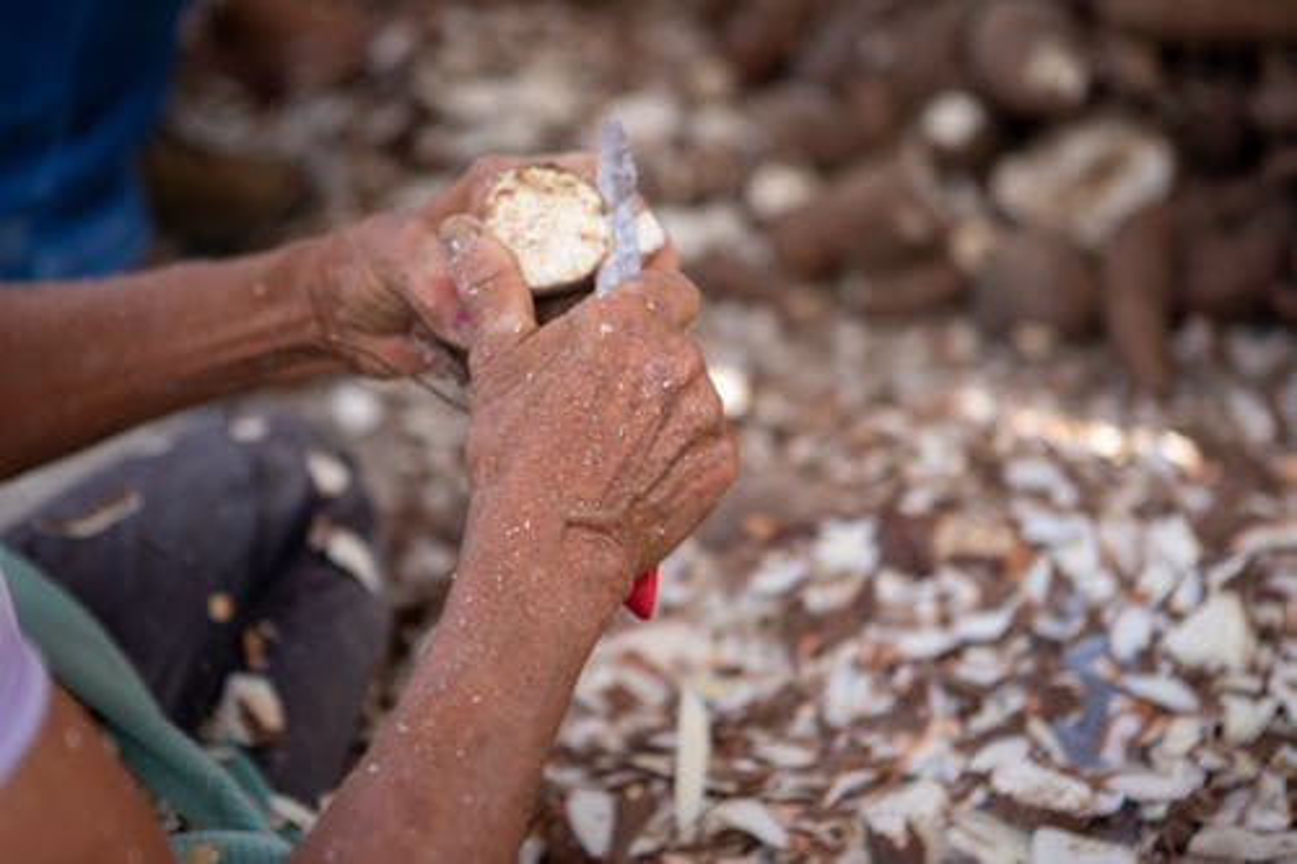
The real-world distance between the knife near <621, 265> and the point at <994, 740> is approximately 10.2 inches.
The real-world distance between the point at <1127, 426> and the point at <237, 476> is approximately 19.6 inches.
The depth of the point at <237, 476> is 39.8 inches.
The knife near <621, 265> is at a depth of 33.0 inches.
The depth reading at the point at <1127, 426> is 48.5 inches.
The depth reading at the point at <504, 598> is 29.5 inches.
